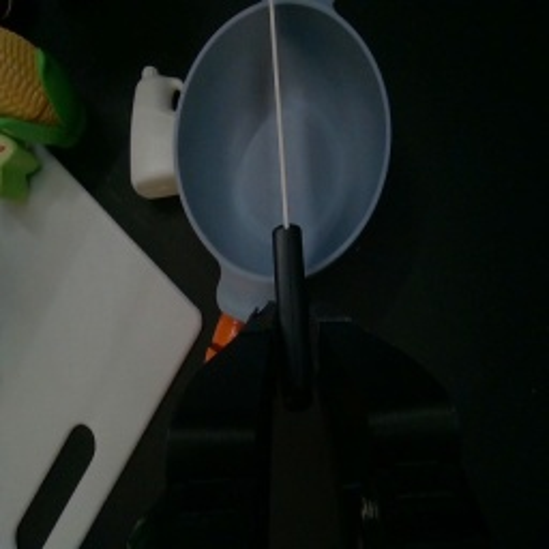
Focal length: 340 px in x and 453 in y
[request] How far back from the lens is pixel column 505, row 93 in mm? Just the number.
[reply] 226
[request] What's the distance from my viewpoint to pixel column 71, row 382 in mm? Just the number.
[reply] 239
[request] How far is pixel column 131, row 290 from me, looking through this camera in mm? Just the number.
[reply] 241
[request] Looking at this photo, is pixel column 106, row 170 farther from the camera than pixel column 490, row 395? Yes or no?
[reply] yes
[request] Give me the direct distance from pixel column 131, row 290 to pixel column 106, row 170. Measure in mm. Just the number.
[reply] 76
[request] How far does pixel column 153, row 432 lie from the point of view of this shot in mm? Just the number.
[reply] 231
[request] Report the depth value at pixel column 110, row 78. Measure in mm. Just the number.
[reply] 266
